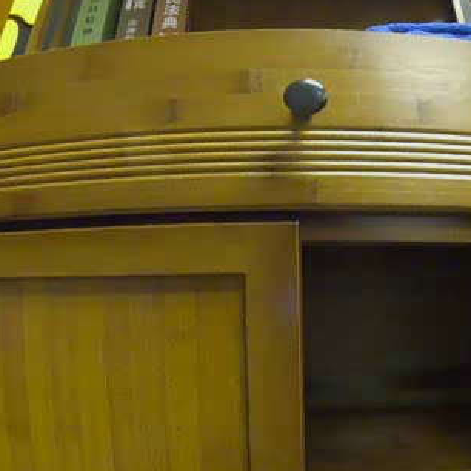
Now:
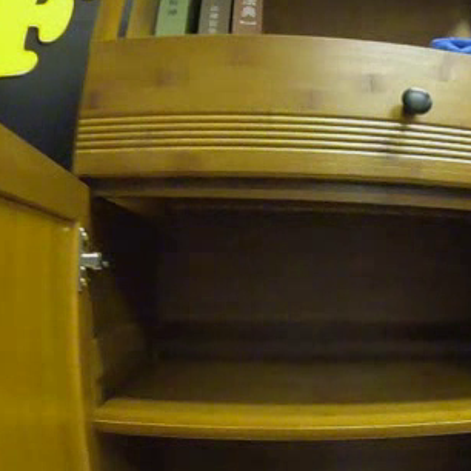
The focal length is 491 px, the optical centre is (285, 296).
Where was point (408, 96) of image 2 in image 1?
[294, 90]
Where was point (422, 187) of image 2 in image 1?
[331, 214]
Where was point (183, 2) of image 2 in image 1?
[100, 19]
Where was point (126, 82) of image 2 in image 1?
out of view
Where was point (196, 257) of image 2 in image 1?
hidden
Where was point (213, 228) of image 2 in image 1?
hidden
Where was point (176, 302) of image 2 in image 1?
hidden
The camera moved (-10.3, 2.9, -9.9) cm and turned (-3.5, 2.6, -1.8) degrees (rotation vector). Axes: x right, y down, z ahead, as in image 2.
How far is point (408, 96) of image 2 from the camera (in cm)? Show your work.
In image 1: (294, 90)
Lens distortion: too large to triangulate
Estimated depth ≈ 37.0 cm
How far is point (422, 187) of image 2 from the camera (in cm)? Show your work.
In image 1: (331, 214)
Lens distortion: too large to triangulate
Estimated depth ≈ 39.5 cm
